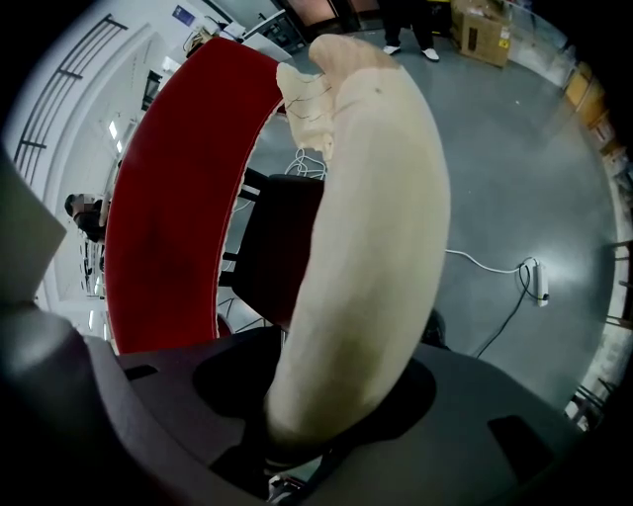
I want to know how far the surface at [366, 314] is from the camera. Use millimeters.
52mm

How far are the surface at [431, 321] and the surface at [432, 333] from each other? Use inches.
1.9in

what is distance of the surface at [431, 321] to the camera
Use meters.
0.493m

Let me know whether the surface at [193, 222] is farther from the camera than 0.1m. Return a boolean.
true

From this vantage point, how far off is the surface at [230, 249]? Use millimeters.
1116mm

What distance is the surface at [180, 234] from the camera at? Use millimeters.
191mm

